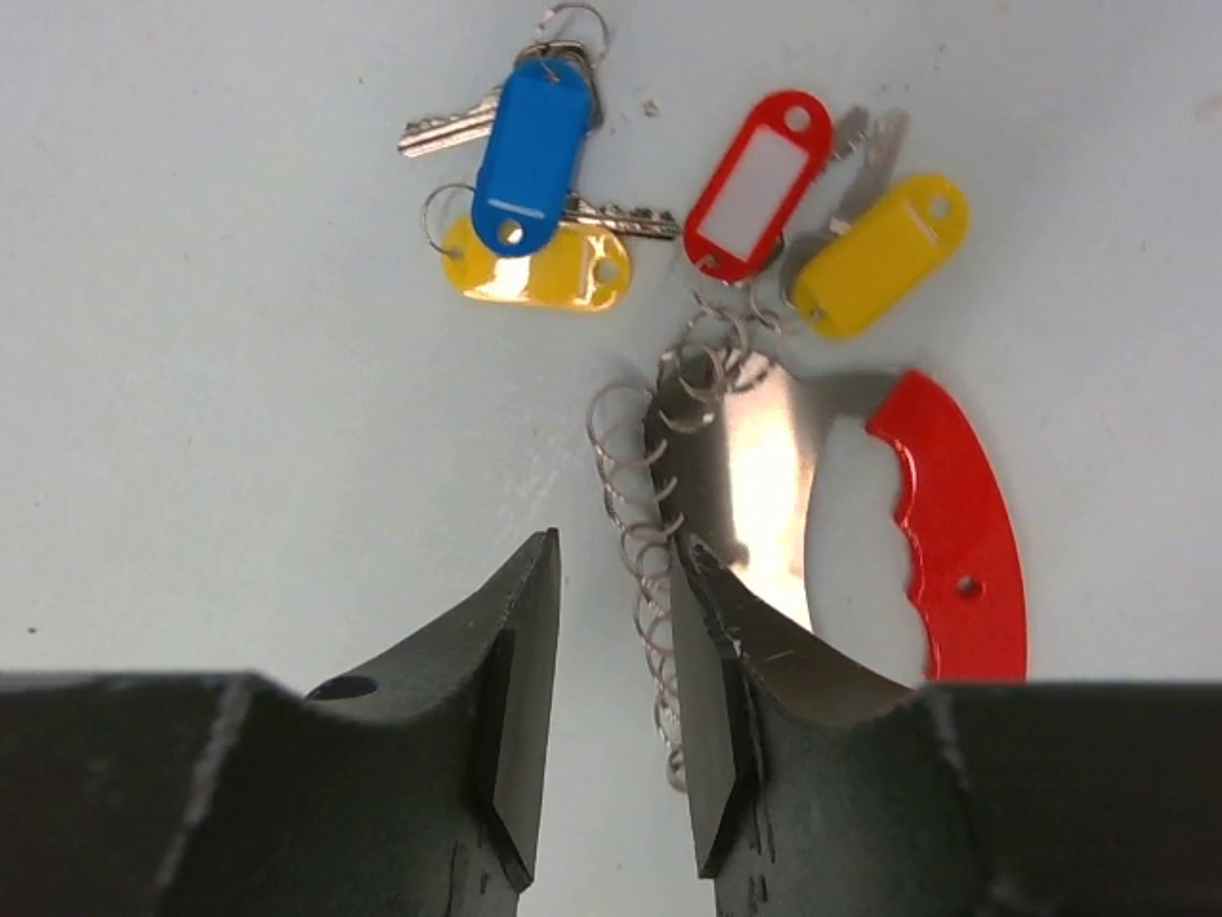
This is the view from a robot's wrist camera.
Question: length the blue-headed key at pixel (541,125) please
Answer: 5.0 centimeters

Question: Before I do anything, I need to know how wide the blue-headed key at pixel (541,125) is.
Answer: 2.2 centimeters

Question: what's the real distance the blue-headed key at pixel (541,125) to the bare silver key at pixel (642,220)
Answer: 3.3 centimeters

